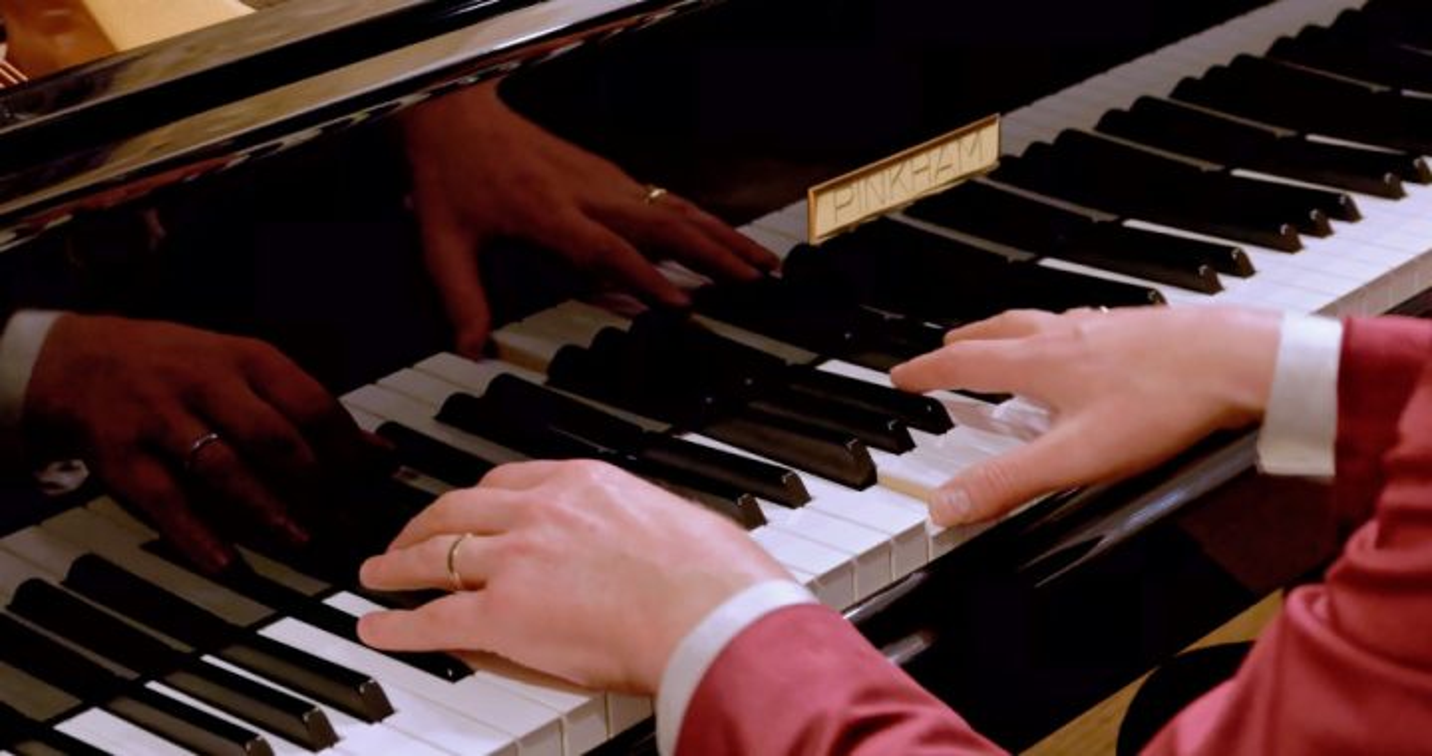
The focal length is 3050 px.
Query: From the camera's point of view, is the white shirt cuff at 1303,400 more than 49 centimetres away?
A. No B. Yes
Result: B
Query: Which is nearer in depth, the gold nameplate at 901,180 or the point at 16,392?
A. the gold nameplate at 901,180 B. the point at 16,392
Result: B
Query: What's the straight distance from the point at 16,392 over to the gold nameplate at 901,180?
A. 20.5 centimetres B. 52.6 centimetres C. 32.8 centimetres
Result: C
